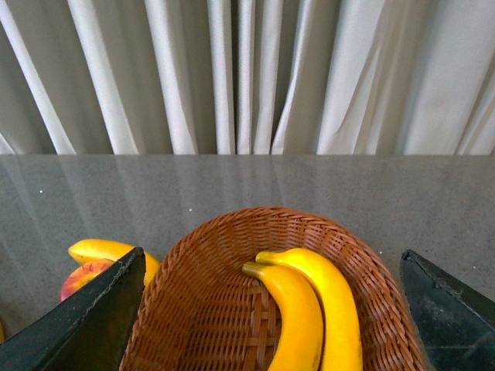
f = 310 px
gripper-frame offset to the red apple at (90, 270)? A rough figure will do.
Left: 19 cm, down: 19 cm, forward: 18 cm.

